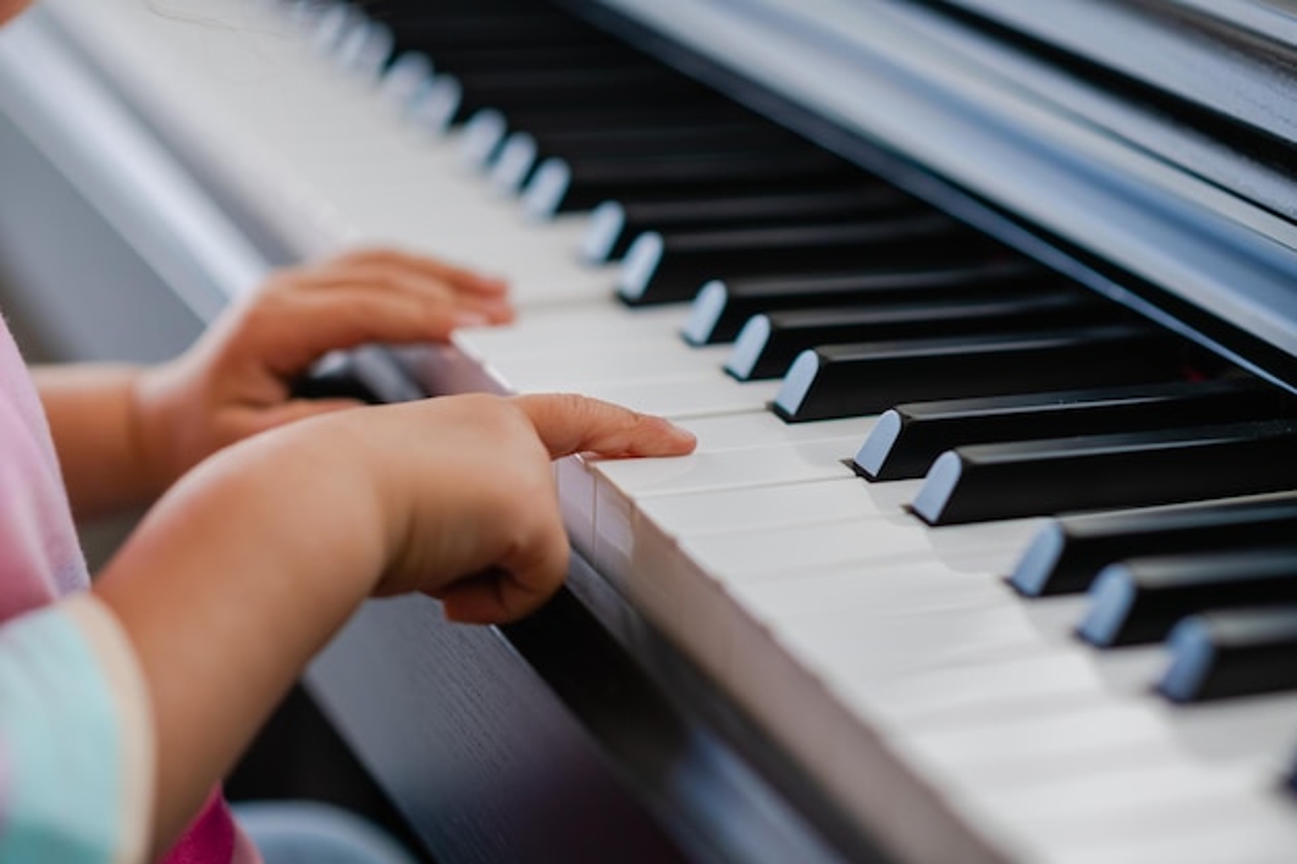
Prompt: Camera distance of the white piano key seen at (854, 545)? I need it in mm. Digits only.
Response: 433

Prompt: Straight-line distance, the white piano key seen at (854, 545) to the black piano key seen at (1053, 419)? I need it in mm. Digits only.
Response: 60

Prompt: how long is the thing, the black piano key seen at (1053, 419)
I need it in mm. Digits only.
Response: 73

